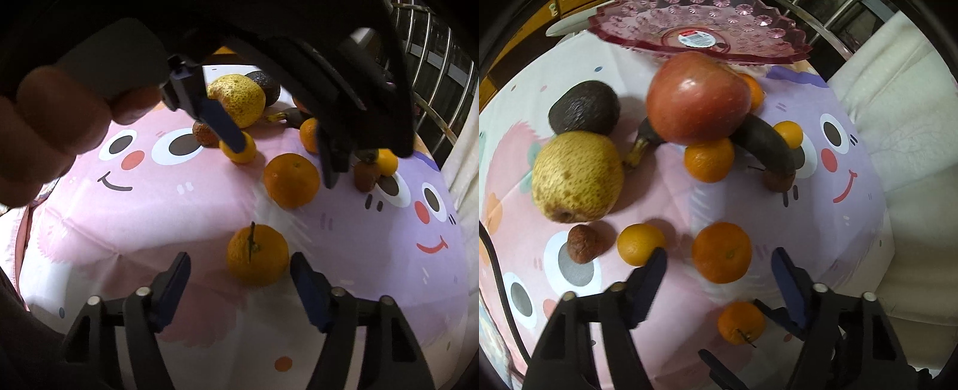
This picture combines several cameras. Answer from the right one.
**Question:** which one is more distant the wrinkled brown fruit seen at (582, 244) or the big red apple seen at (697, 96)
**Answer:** wrinkled brown fruit

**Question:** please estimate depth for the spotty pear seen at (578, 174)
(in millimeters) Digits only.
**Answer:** 80

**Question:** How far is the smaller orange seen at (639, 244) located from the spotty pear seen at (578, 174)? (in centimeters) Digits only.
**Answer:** 6.1

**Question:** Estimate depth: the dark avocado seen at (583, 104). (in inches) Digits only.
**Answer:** 3.7

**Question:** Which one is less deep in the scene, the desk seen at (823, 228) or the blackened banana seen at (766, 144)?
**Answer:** blackened banana

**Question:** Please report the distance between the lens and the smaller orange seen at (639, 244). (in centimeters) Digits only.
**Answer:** 11.5

